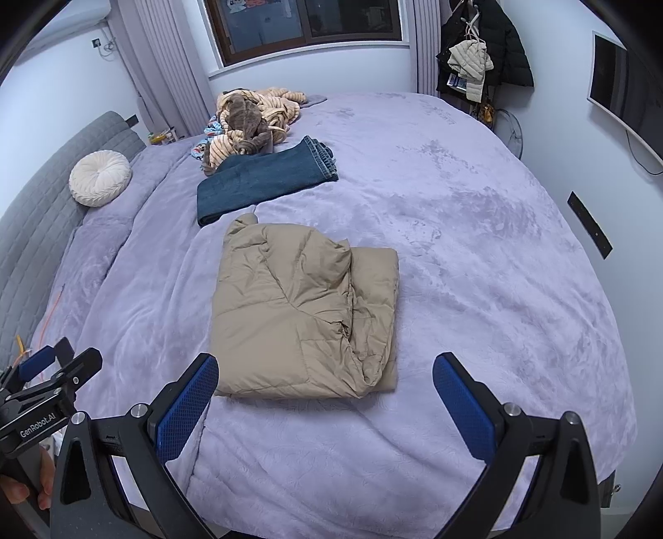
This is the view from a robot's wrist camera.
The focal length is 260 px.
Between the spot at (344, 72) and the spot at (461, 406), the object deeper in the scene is the spot at (344, 72).
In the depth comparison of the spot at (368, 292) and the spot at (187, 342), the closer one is the spot at (368, 292).
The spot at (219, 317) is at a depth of 376 millimeters.
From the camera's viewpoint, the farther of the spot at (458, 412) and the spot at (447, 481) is the spot at (447, 481).
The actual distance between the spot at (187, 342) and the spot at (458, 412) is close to 510 millimeters.
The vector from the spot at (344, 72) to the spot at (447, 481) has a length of 2145 millimeters.
